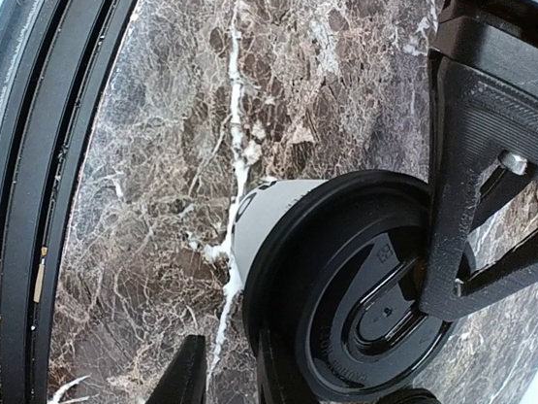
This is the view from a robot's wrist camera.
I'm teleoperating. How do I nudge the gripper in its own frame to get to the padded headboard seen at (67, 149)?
padded headboard not found
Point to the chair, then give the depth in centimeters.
no chair in view
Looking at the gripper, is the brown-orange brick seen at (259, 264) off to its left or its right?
not visible
Where in the image do you see the black lid, and how far from the camera (in centimeters)?
(347, 277), 8.6 cm
